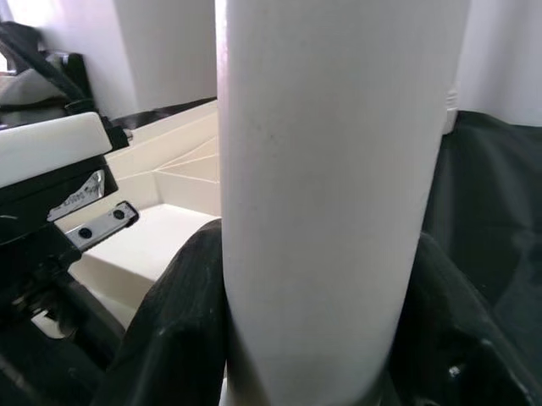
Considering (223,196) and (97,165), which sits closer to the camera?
(223,196)

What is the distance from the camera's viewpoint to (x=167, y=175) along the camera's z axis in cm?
35.1

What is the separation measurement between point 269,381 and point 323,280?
23 mm

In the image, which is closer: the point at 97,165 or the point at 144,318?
the point at 144,318

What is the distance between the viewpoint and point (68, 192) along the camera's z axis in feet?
0.373

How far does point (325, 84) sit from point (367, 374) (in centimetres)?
5.1

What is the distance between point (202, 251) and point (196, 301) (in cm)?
1.2

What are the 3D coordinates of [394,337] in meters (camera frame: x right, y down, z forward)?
(0.023, 0.026, 0.065)

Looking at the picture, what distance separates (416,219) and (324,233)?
0.054 ft

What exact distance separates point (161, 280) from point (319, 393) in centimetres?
3.5

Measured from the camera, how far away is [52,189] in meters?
0.109

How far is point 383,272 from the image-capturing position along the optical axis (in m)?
0.056

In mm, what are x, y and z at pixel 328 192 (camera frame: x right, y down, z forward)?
(9, -1, 53)

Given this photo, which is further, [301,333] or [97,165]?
[97,165]

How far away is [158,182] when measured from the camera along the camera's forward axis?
360mm

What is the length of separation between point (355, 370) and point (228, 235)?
3.3 centimetres

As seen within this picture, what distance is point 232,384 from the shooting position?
6.8cm

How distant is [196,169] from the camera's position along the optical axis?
0.367 metres

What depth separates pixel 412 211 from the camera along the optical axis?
56 millimetres

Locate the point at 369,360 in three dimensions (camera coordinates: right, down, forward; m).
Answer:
(0.018, 0.029, 0.061)

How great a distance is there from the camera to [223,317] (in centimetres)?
6.3
